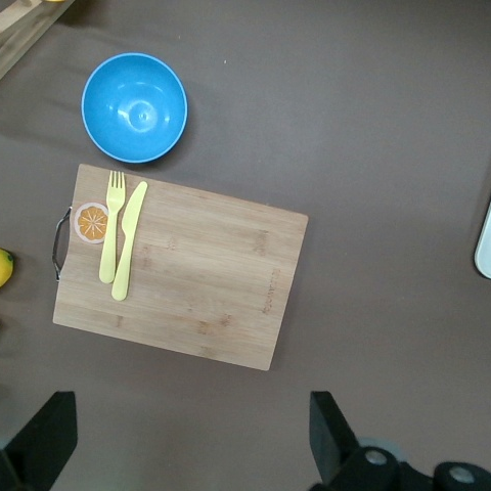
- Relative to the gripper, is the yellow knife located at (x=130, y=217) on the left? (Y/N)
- Y
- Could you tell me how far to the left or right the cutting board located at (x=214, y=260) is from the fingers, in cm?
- It's 0.3 cm to the right.
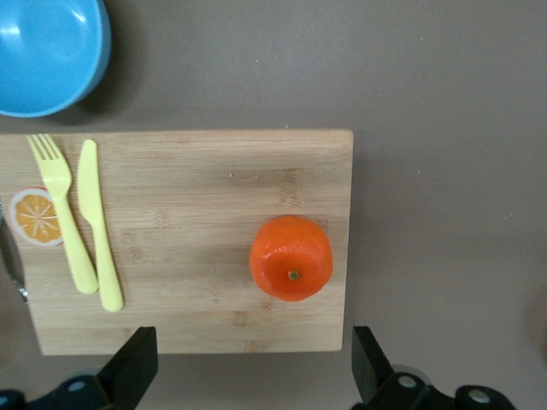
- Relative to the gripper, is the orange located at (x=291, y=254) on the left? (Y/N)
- N
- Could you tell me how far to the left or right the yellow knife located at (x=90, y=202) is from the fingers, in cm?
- It's 16.2 cm to the left.
